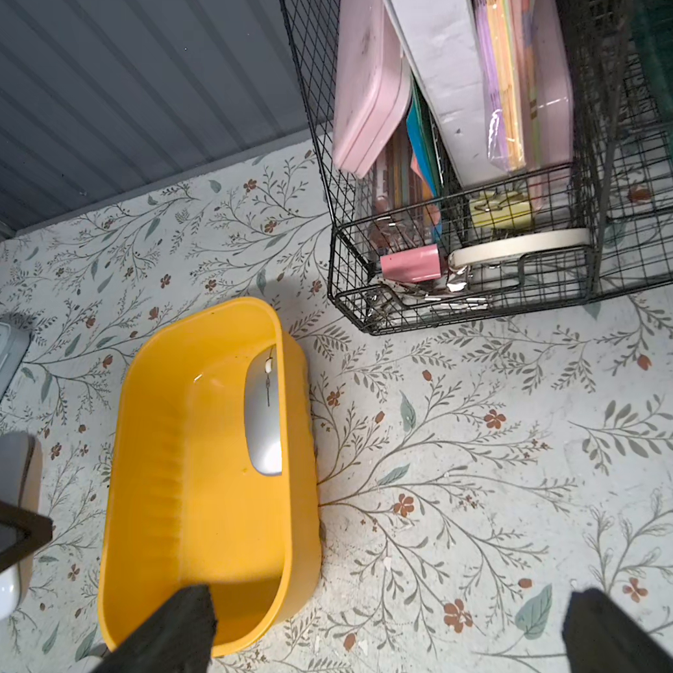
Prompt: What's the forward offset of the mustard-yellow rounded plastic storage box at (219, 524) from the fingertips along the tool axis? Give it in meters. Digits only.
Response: 0.215

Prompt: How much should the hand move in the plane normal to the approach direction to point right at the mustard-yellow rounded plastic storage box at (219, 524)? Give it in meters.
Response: 0.152 to the left and 0.199 down

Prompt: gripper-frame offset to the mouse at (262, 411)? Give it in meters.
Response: 0.112 to the left, 0.112 down and 0.249 forward

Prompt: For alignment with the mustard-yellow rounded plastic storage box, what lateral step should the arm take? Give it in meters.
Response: 0.152 to the left

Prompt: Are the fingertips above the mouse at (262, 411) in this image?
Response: no

